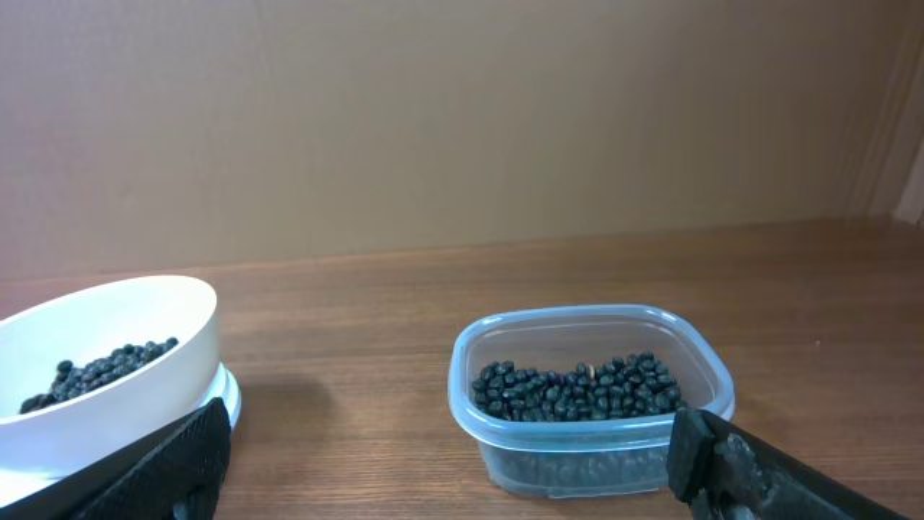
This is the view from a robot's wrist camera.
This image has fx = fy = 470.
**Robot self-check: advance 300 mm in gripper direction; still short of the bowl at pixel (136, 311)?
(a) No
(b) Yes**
a

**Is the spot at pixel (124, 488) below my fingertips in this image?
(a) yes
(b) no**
a

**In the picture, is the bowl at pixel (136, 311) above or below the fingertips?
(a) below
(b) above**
b

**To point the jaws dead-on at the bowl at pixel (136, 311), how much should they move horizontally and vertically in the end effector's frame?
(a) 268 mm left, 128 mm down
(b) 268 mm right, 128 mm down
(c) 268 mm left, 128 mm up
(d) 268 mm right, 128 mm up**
a

